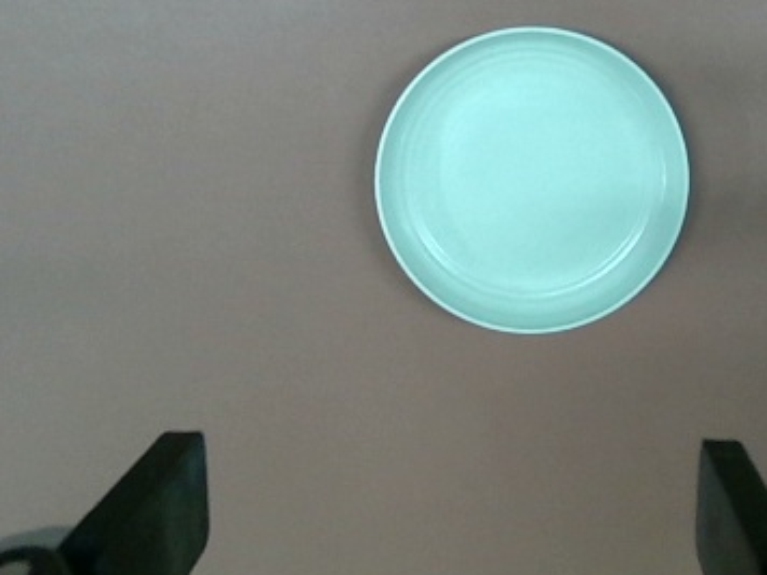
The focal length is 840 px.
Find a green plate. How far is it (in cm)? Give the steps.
Pixel: (531, 162)
Edge pixels: (375, 180), (688, 180)
Apparent span = 688 - 375 = 313 px
Physical span ≈ 20.0 cm
Distance from the camera = focal length * physical span / apparent span = 840 * 20.0 / 313 = 53.7 cm
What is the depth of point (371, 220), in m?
0.561
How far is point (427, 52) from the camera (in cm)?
54.1
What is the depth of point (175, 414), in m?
0.584
